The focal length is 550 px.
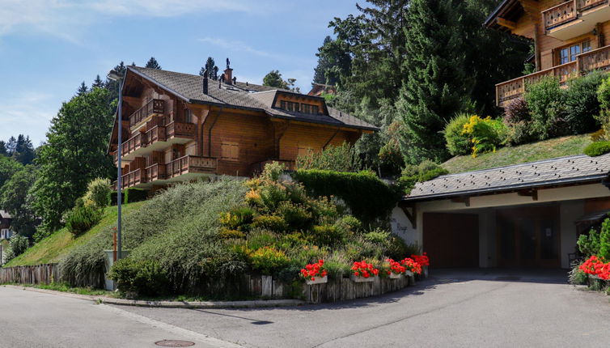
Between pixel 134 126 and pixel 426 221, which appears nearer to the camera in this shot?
pixel 426 221

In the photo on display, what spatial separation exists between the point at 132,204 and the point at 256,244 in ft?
63.0

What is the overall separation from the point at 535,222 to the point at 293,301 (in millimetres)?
14665

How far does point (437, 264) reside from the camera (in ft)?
80.7

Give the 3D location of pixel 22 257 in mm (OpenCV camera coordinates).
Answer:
(-18824, 5575, 36531)

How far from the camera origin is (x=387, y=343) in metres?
9.37

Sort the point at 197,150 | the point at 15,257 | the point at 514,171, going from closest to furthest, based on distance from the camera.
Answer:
the point at 514,171 < the point at 197,150 < the point at 15,257

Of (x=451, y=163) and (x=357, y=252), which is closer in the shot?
(x=357, y=252)

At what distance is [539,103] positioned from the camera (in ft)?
85.0

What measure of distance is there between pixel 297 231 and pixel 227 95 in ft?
62.0

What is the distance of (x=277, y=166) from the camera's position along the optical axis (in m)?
20.3

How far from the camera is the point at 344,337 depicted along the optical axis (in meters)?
9.97

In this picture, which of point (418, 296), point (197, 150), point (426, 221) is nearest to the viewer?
point (418, 296)

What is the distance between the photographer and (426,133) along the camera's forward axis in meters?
34.3

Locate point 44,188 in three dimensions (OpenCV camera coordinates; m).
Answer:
(-22.80, 1.24, 48.09)

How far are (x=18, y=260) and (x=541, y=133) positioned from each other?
3295 cm

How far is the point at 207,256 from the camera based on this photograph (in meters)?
15.3

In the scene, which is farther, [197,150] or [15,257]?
[15,257]

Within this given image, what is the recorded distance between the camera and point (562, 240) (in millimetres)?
23078

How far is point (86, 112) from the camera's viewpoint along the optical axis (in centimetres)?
5175

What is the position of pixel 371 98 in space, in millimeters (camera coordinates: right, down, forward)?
(6048, -6854, 49719)

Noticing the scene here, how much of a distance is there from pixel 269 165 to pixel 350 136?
1755 centimetres

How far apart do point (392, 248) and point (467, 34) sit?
28.9 metres
